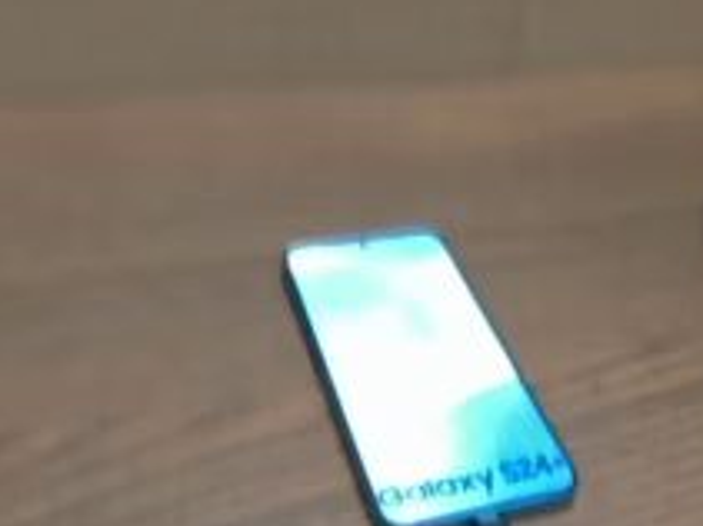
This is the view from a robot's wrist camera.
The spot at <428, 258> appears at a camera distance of 487 millimetres.
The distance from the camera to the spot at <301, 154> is 571 millimetres.
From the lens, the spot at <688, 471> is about 407 millimetres away.
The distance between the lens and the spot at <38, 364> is 432 millimetres.
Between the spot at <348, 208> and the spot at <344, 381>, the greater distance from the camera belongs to the spot at <348, 208>.
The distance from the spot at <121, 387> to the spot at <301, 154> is 190 millimetres.
